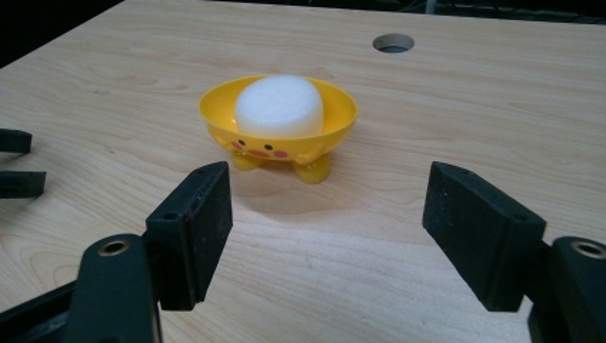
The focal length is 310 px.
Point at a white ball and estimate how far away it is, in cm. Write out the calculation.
Pixel: (279, 103)
Endpoints: (236, 106), (322, 106)
Size in the image = 322 − 236 = 86 px
Real size ≈ 6.2 cm
Distance = focal length × real size / size in the image = 310 × 6.2 / 86 = 22.3 cm
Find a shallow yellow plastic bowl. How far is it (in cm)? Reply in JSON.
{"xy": [303, 150], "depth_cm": 21.4}
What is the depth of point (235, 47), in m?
0.42
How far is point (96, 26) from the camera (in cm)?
53.8
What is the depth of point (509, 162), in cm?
24.3
